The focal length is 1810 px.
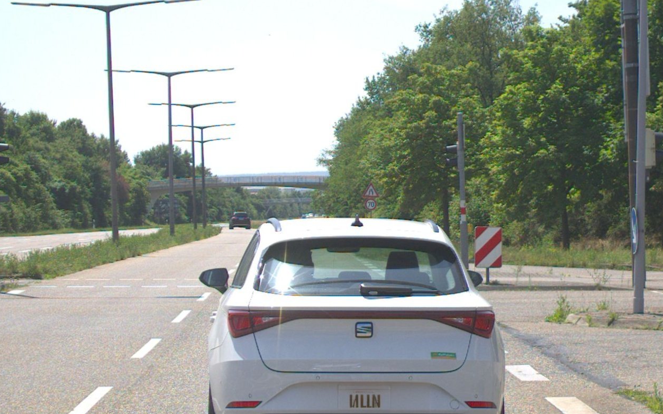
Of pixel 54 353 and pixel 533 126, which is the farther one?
pixel 533 126

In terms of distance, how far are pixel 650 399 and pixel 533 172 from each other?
46.1m

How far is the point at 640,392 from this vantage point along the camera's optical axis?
1449cm

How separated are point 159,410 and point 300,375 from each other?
4.35m

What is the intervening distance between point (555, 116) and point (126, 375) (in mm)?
45910

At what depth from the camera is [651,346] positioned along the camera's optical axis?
63.9ft

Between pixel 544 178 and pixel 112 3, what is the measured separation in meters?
17.1

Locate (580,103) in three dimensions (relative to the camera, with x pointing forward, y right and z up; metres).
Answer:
(59.39, 8.15, 3.37)

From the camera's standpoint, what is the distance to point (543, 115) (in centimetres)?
6088

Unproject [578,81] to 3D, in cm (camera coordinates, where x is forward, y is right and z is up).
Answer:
(5903, 805, 407)

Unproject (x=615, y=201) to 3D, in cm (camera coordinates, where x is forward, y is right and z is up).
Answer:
(6421, 1007, 18)

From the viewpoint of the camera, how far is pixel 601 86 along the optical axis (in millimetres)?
60496

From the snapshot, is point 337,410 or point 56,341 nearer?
point 337,410

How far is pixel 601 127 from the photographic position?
2340 inches

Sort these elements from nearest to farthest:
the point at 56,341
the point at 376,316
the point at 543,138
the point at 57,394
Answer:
the point at 376,316 → the point at 57,394 → the point at 56,341 → the point at 543,138

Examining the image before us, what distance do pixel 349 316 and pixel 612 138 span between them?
164ft

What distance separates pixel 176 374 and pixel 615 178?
4423 centimetres

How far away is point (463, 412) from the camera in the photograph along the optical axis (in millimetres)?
9579

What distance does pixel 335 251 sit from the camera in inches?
393

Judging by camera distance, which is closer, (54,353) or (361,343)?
(361,343)

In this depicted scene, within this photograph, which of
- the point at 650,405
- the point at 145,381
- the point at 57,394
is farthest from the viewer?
the point at 145,381

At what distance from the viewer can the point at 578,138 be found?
5886 centimetres

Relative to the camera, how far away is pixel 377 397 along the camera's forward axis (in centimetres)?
959
